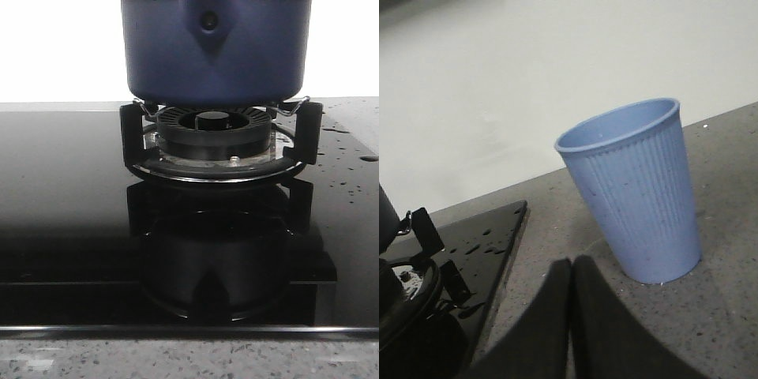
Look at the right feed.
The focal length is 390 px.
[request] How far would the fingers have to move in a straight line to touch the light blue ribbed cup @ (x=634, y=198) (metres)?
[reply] Approximately 0.114 metres.
